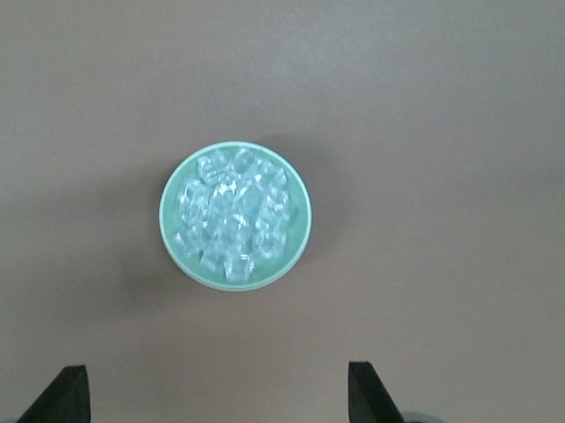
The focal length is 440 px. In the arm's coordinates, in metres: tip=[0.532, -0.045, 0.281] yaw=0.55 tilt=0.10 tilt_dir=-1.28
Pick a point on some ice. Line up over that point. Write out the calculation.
Ice: pixel (235, 216)
Where the gripper would land: (240, 219)
Gap right in the image ≈ -0.004 m
Gap up in the image ≈ 0.003 m
Image right, in the arm's axes = (cos(yaw), sin(yaw)) = (cos(0.55), sin(0.55)) = (0.853, 0.523)
Image up, in the arm's axes = (-sin(yaw), cos(yaw)) = (-0.523, 0.853)
Move = gap right · image right + gap up · image up = -0.004 · (0.853, 0.523) + 0.003 · (-0.523, 0.853) = (-0.005, 0.000) m
New position = tip + move = (0.532, -0.045) + (-0.005, 0.000) = (0.527, -0.045) m
Distance to move = √((-0.005)² + 0.000²) = 0.005 m
Already lined up (within 0.02 m)? 0.005 < 0.02, so yes
